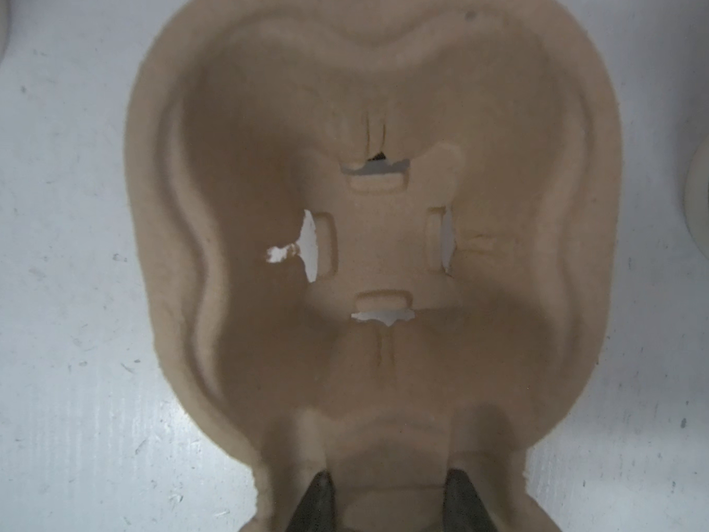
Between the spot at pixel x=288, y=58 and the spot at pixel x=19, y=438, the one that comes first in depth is the spot at pixel x=288, y=58.
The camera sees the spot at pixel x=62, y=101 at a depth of 13.8 cm.
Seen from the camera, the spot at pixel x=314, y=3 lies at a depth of 7.0 cm.
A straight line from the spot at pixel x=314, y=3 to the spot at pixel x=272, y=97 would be 2.3 cm long.
